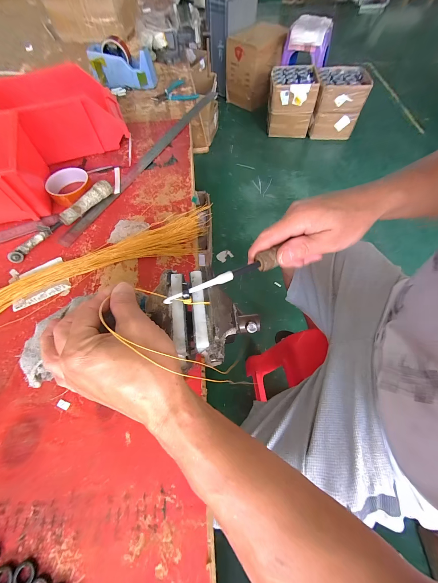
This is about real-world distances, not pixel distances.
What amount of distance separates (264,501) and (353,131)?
8.450ft

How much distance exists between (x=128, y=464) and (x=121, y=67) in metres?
1.09

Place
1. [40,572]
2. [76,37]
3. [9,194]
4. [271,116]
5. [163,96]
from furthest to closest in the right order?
[271,116]
[76,37]
[163,96]
[9,194]
[40,572]

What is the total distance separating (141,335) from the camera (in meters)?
0.17

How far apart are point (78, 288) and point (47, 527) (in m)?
0.30

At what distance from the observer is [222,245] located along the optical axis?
4.609ft

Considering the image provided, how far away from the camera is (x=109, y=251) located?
396 mm

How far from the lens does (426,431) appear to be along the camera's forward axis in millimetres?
247

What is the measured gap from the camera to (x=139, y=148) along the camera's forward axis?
558 mm

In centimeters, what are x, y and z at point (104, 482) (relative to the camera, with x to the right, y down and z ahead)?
(-13.1, 21.8, 25.9)

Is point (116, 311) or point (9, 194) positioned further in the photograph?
point (9, 194)

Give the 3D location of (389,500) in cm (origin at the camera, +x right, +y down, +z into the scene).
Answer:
(22.9, 28.1, 30.4)

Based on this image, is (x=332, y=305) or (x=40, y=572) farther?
(x=332, y=305)

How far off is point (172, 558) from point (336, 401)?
289 millimetres

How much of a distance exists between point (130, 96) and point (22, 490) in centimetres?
106.0

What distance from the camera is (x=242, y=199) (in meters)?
1.54

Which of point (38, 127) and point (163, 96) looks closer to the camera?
point (38, 127)

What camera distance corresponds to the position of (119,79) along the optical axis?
783 mm

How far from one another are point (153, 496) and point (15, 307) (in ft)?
1.12

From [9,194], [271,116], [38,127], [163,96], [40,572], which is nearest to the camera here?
[40,572]

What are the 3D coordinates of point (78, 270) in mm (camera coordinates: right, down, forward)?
(-241, -36, 389)

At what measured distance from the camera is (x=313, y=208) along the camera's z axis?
227 millimetres

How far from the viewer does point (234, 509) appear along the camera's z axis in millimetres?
147
